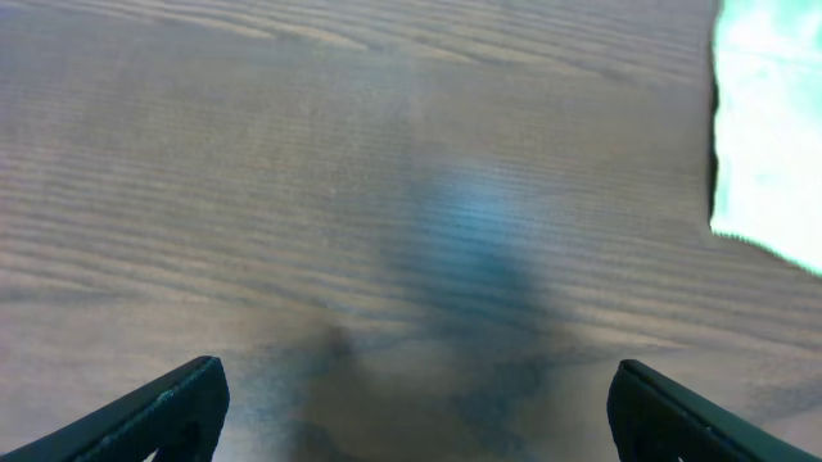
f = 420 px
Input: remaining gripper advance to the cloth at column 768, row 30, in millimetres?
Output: 287 mm
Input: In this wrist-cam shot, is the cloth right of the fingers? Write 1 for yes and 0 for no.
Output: 1
